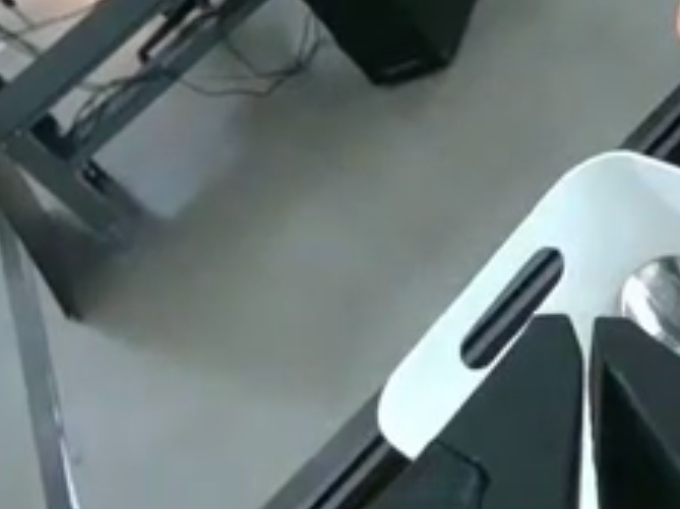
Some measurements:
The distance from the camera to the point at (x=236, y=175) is 2842 mm.
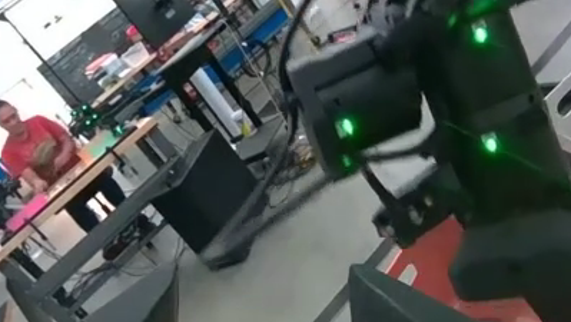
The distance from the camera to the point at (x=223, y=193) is 2542 mm.
